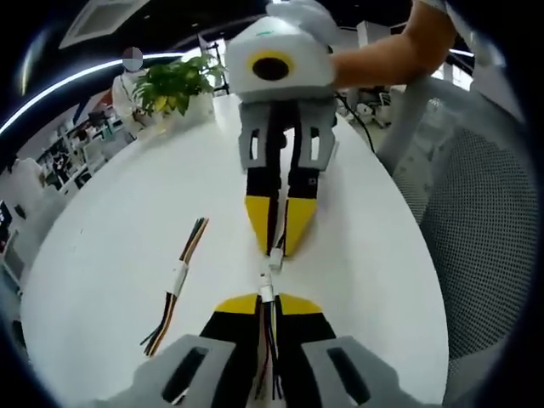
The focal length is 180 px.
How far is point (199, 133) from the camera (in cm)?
49.1
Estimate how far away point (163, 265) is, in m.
0.16
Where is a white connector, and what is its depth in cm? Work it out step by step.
Position in the image: (276, 254)
Endpoints: (274, 271), (277, 248)
Size in the image = sqrt((277 - 274)^2 + (271 - 248)^2) = 23 px
Physical size ≈ 1.9 cm
Depth = focal length * physical size / size in the image = 180 * 1.9 / 23 = 14.9 cm
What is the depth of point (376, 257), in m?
0.13
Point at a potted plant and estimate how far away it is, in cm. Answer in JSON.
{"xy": [174, 89], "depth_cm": 45.9}
